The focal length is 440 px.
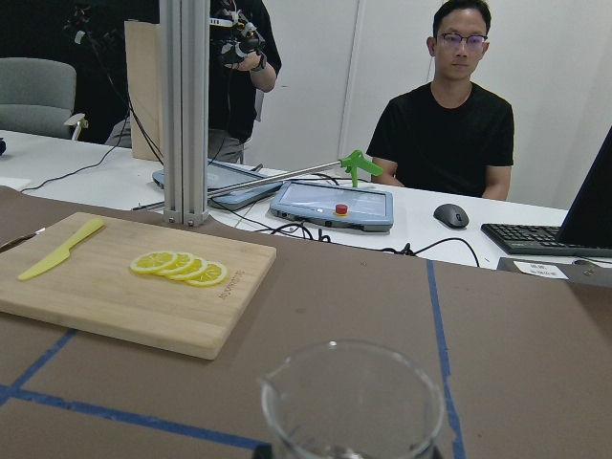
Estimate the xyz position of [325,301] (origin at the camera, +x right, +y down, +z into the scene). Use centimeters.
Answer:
(2.4, 9.5, 56.9)

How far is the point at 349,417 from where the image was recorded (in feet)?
0.465

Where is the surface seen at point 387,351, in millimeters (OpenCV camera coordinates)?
(25, 39, 139)

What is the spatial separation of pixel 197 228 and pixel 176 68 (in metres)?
0.241

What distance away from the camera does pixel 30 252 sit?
22.61 inches

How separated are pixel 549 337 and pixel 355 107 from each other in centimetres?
212.2

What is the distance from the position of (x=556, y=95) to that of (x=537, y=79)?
0.130m

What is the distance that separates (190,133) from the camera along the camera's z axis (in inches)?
25.93

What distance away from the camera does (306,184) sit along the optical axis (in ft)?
4.020

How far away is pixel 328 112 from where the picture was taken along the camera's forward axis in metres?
2.532

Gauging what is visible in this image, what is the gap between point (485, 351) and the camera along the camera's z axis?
0.509 m

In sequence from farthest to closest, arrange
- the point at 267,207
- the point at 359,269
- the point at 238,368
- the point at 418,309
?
the point at 267,207 → the point at 359,269 → the point at 418,309 → the point at 238,368

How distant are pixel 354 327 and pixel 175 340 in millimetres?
204

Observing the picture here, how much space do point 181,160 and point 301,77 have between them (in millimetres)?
1954

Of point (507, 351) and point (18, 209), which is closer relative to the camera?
point (507, 351)

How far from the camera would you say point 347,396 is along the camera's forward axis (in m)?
0.142

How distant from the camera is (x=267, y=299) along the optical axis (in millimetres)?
560

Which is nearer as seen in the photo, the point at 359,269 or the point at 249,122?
the point at 359,269

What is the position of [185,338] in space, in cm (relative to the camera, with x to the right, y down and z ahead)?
(-12.5, 11.4, 45.3)

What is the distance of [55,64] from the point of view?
2.391m

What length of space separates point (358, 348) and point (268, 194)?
40.74 inches

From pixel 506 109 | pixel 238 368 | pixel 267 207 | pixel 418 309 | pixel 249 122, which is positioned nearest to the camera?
pixel 238 368

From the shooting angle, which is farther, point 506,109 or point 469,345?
point 506,109
